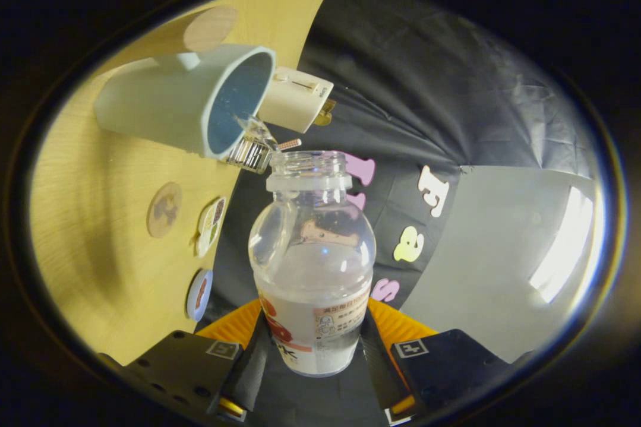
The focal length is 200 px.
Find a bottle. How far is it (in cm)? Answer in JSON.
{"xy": [311, 234], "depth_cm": 8.4}
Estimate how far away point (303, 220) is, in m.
0.086
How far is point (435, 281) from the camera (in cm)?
136.5
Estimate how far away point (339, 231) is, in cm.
8.7
